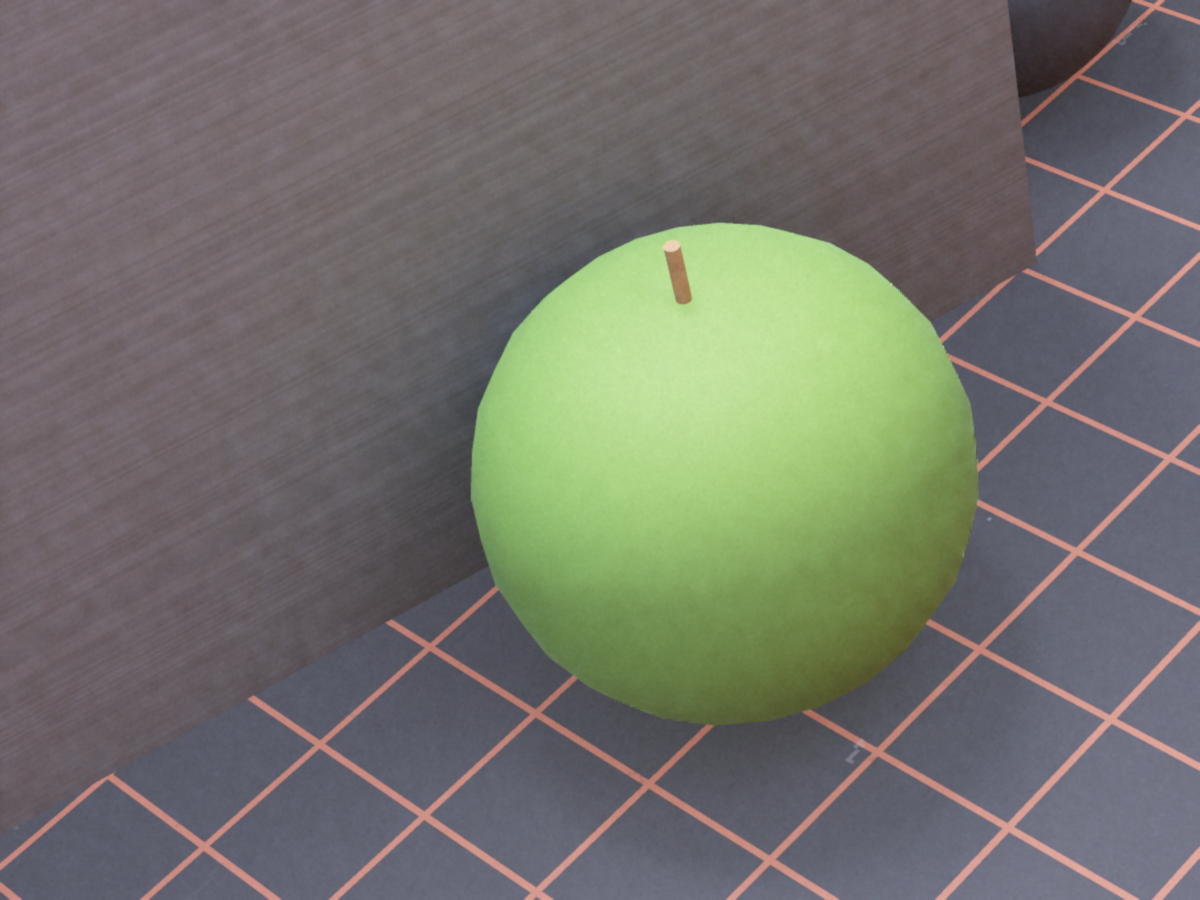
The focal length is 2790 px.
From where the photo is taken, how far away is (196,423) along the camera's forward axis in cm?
42.9

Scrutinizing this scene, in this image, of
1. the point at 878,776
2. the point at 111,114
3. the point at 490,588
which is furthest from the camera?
the point at 490,588

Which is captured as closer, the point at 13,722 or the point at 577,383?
the point at 577,383

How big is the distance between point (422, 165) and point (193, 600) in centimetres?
8.1

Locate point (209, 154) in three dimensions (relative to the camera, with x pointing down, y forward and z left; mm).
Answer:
(-43, 404, 56)

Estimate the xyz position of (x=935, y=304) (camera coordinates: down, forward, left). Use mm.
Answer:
(-26, 499, -60)

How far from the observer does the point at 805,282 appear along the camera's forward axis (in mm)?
409

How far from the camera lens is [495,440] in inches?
16.32

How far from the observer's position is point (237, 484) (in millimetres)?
440

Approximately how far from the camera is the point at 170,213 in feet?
1.332

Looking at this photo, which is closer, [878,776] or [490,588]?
[878,776]

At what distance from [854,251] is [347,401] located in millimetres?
96

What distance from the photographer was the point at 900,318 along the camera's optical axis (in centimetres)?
41.3

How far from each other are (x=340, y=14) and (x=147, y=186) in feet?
0.122

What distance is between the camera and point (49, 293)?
0.403m

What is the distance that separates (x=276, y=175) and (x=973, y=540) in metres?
0.132

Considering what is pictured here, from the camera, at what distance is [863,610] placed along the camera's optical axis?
40.4 cm

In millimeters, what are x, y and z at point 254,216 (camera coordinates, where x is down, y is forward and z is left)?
(-35, 414, 51)

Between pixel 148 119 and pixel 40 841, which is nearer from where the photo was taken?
pixel 148 119

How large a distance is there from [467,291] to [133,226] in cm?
6.1

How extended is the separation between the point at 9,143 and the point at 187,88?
1.05 inches

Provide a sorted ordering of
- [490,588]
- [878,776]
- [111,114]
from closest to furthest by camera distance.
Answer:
[111,114], [878,776], [490,588]

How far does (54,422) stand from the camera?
416 millimetres
